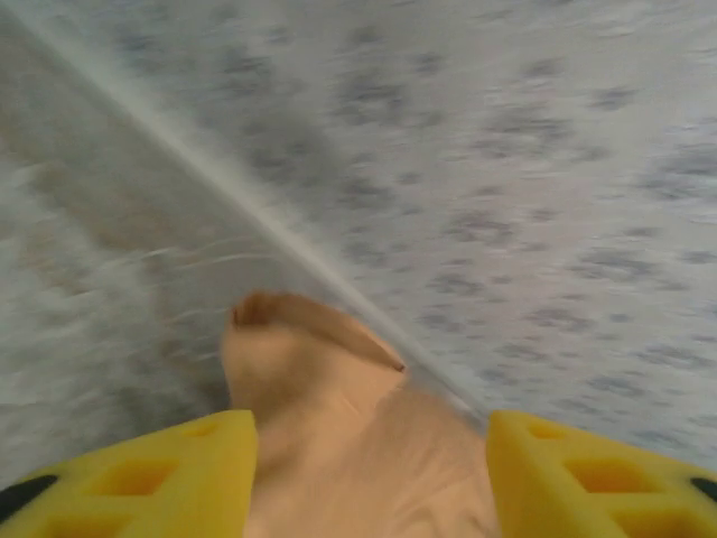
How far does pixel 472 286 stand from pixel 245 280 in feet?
0.621

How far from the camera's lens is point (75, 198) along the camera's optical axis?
29.9cm

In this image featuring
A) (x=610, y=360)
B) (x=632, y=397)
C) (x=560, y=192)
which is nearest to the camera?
(x=560, y=192)

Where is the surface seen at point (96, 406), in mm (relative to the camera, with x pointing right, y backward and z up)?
(-179, -292, -92)

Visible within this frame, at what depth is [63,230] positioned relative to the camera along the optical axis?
0.292 meters

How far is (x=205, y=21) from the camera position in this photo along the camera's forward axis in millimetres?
256

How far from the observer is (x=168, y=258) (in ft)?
1.089

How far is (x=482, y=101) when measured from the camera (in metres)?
0.222

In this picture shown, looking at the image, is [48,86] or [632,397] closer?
[48,86]

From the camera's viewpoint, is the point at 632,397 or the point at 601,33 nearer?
the point at 601,33

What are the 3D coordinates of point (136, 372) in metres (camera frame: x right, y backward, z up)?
(-0.162, -0.309, -0.073)

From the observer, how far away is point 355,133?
0.918ft

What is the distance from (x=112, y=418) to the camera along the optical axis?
0.297m

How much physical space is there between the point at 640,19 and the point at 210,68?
0.243 metres

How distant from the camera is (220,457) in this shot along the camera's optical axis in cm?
7.4

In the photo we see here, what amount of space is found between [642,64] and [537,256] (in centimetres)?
14.5

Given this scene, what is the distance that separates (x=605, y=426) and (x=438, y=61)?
45.6cm

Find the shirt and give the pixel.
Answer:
(325, 381)
